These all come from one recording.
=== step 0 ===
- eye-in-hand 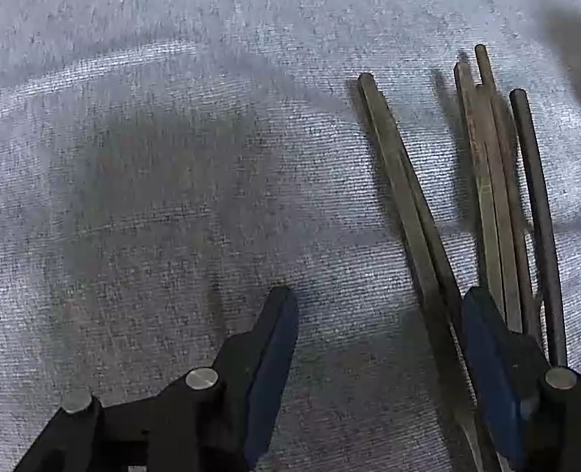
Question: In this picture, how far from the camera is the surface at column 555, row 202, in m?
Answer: 0.152

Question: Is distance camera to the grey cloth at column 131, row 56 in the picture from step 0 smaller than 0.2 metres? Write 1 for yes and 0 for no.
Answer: 1

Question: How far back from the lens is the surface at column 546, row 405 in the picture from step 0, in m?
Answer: 0.069

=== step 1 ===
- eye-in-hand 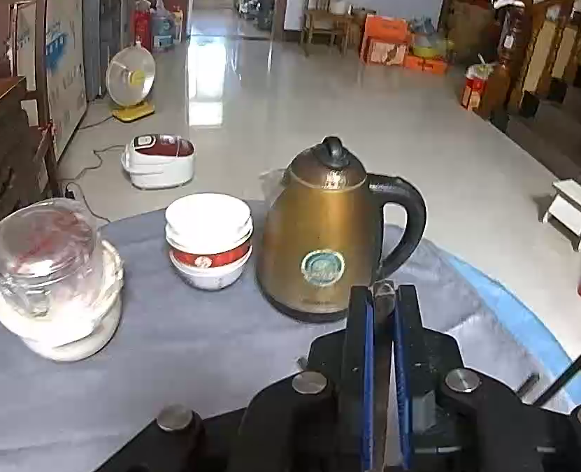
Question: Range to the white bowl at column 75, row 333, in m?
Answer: 0.431

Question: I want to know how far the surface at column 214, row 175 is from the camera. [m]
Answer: 2.036

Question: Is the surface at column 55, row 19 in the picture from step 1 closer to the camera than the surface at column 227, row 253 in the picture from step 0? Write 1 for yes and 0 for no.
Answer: 0

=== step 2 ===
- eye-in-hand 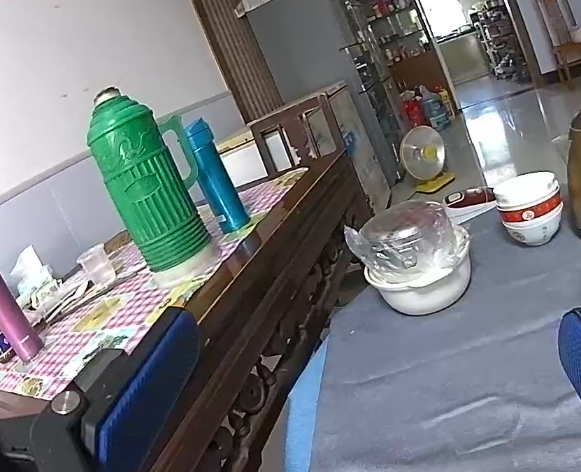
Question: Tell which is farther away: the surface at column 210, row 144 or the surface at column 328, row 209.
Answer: surface at column 328, row 209

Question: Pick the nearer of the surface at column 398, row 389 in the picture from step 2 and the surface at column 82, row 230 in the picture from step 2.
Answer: surface at column 398, row 389 in the picture from step 2

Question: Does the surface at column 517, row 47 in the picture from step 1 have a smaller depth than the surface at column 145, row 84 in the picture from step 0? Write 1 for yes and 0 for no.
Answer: 0

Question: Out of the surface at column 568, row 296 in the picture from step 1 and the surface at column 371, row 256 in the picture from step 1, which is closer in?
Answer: surface at column 371, row 256 in the picture from step 1

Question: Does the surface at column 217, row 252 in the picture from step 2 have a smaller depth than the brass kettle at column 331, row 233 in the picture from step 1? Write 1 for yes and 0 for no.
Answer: 0

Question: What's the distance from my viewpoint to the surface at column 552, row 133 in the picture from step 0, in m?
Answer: 0.162

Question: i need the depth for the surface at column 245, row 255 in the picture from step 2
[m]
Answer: 0.698

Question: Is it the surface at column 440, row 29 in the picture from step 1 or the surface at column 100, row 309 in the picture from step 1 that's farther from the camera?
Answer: surface at column 440, row 29 in the picture from step 1

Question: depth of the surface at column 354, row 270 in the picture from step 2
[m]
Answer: 1.032

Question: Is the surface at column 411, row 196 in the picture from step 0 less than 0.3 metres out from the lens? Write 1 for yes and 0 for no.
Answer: 1

